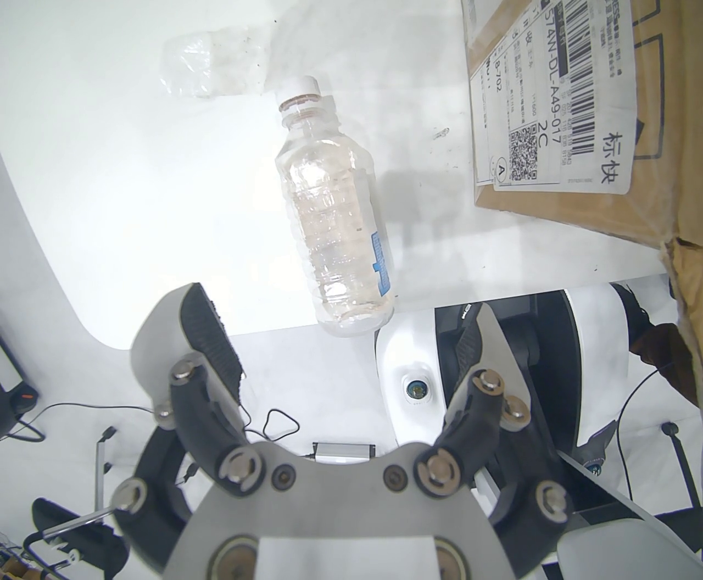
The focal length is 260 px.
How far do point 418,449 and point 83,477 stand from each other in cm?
244.3

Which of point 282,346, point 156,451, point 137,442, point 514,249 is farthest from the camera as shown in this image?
point 137,442

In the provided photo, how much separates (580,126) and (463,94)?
0.129 m

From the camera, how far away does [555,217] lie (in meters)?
0.118

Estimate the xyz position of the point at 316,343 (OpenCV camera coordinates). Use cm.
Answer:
(-9.8, 19.5, 100.4)

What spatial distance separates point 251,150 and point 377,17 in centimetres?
13.4

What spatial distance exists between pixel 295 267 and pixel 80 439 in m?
2.022

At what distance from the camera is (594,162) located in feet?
0.293

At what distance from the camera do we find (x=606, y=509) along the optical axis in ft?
1.421

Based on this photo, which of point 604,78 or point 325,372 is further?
point 325,372

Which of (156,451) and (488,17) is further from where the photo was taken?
(488,17)

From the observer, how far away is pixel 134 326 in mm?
298

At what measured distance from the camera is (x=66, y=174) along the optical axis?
0.237 m

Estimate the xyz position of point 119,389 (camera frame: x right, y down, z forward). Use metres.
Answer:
(-1.064, 0.463, 1.194)

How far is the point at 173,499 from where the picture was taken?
6.8 centimetres

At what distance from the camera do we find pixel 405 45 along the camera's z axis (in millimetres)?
180

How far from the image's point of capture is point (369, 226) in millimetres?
187
